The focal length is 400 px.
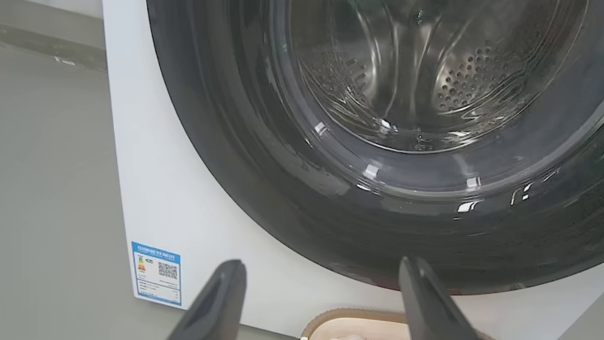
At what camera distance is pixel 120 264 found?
57.9cm

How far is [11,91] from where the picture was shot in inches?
33.59

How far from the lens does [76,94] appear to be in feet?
2.984

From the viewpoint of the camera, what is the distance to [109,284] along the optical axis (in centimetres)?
54.9

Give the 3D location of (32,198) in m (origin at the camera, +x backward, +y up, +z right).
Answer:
(-0.638, -0.045, -0.427)

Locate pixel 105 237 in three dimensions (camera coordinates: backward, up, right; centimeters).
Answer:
(-61.2, -10.5, -30.1)

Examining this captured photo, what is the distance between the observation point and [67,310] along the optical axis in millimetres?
504

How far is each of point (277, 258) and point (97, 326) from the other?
25.2 cm

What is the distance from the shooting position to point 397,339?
1.525 feet

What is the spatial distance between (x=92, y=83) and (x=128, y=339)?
2.239 ft

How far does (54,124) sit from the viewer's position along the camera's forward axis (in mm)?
802

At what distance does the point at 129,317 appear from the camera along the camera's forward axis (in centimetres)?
51.6

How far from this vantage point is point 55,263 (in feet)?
1.822

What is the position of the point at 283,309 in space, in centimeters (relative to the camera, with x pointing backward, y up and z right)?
(-51.9, -18.7, -2.5)
